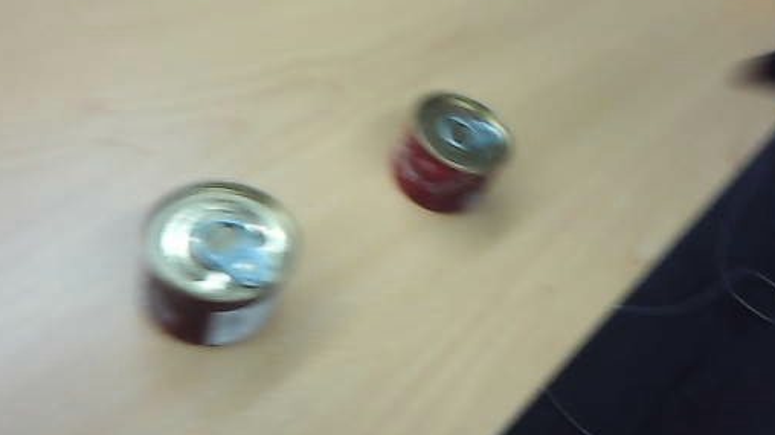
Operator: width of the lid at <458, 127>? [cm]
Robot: approx. 5.2 cm
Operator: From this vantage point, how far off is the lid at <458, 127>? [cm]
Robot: approx. 35.4 cm
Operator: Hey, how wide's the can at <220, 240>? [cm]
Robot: approx. 5.2 cm
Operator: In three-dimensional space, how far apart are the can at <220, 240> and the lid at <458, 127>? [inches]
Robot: approx. 5.6 in
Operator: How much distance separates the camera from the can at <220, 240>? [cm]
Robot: approx. 26.1 cm
